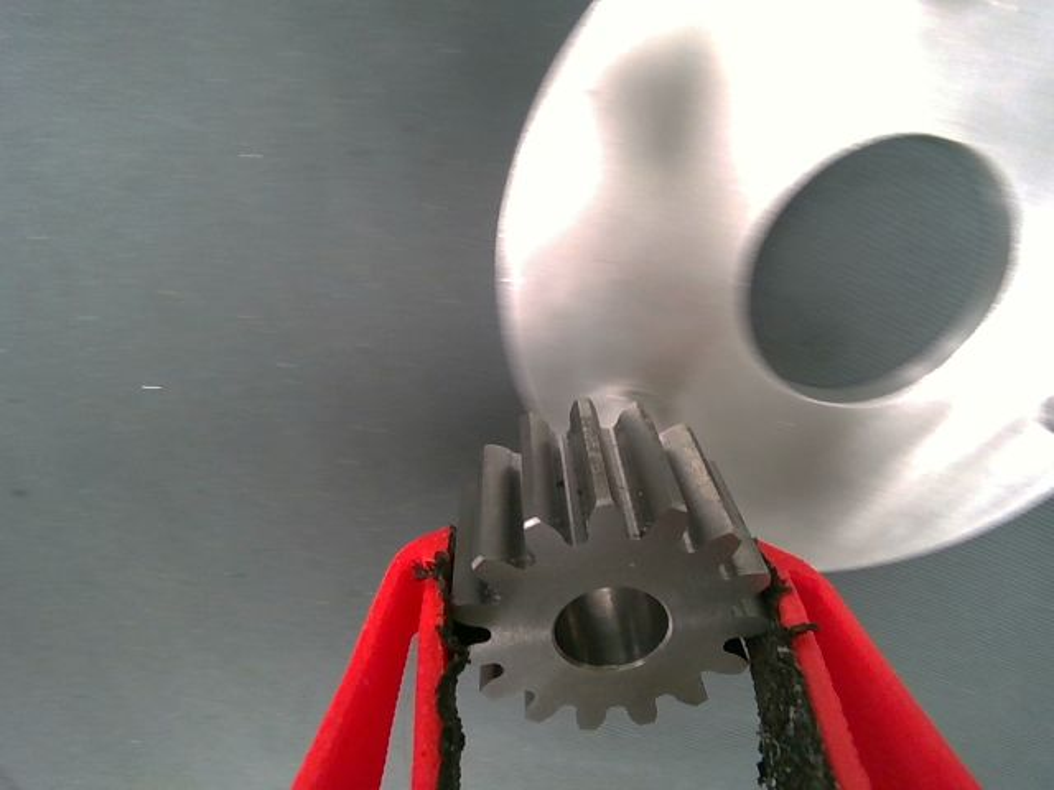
The physical width of the gear comes out to 1.5 inches.
